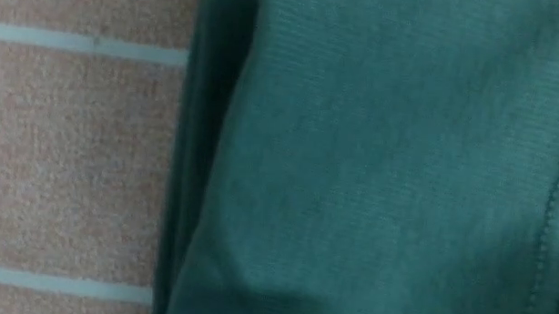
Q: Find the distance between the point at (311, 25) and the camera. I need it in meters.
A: 0.124
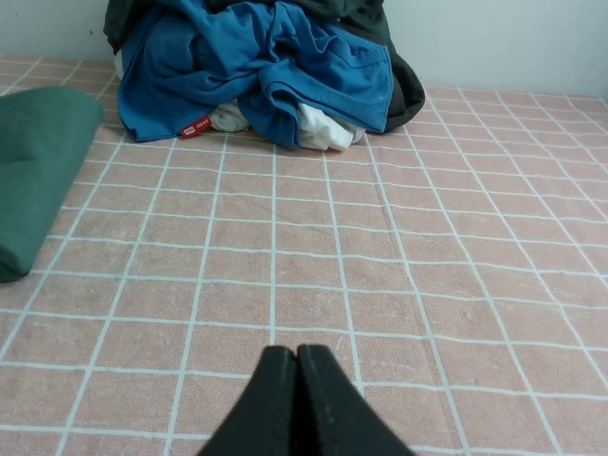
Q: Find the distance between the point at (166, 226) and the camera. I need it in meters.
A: 0.435
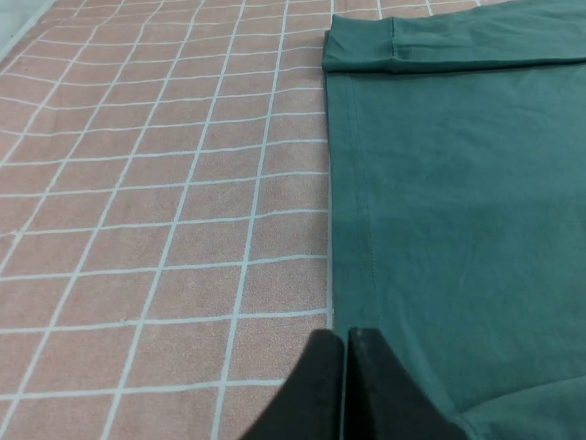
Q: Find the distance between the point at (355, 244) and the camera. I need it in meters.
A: 0.336
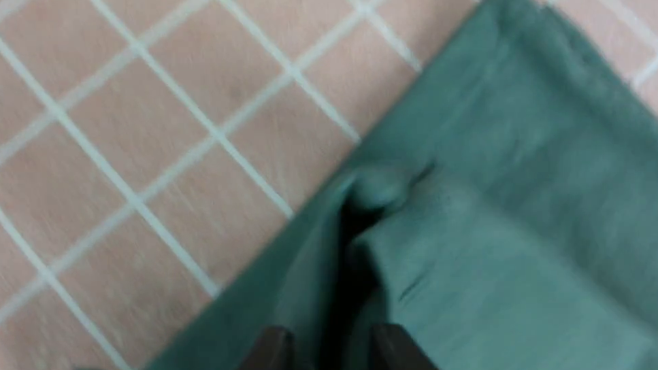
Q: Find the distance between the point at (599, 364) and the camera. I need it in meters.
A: 0.213
